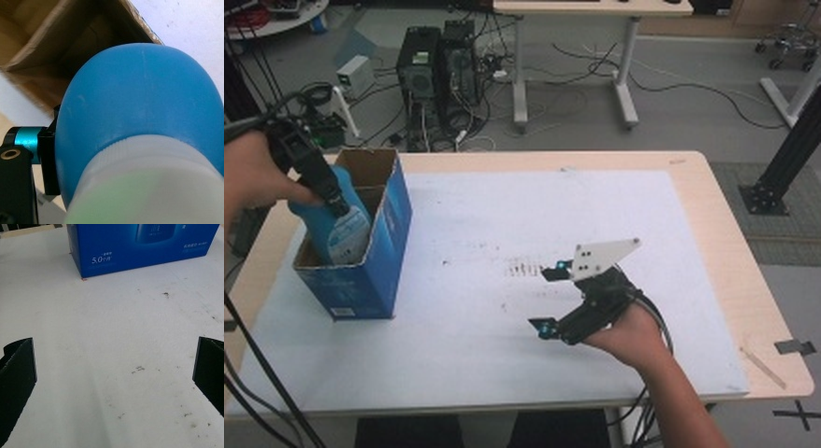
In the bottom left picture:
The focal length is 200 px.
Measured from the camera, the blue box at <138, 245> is 332 mm away.
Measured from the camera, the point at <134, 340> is 262 mm away.
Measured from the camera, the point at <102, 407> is 204 mm away.
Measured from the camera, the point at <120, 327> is 275 mm away.
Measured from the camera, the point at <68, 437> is 184 mm away.
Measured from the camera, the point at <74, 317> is 285 mm away.
